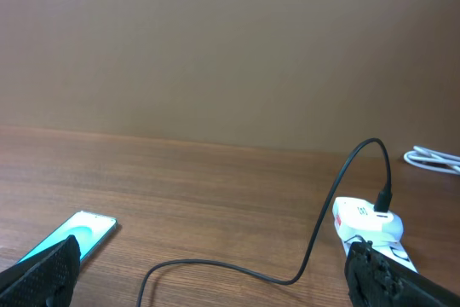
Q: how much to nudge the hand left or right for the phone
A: Left by 166 mm.
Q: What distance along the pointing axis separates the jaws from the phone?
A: 221 mm.
